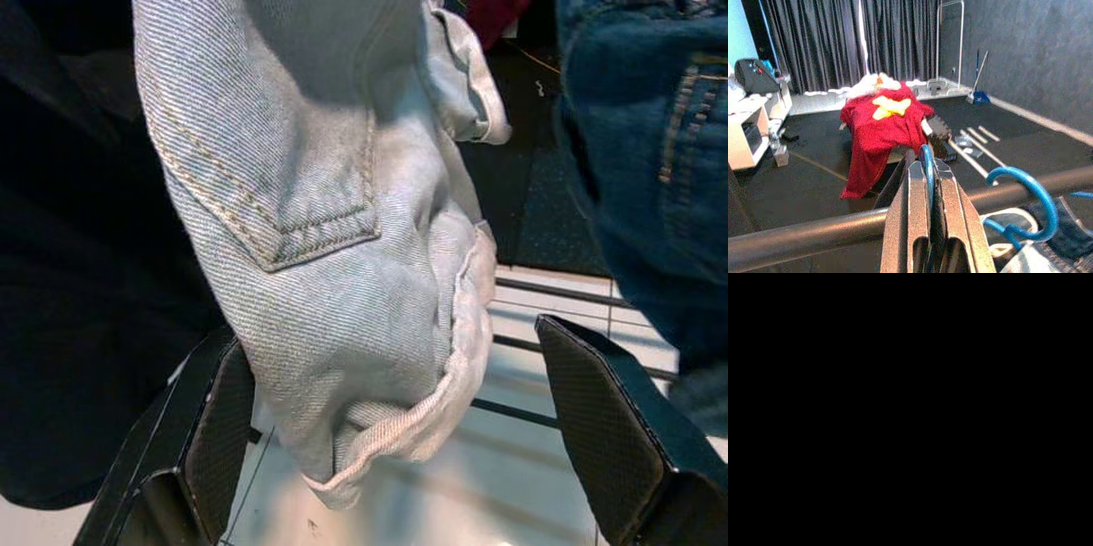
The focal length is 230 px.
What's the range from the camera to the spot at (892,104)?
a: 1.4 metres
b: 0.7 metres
a: 1.4 metres
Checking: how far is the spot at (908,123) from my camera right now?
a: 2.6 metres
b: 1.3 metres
b: 1.3 metres
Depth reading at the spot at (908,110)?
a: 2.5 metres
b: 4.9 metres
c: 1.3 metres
c: 1.3 metres
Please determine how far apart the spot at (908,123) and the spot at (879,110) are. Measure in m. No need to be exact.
0.2 metres
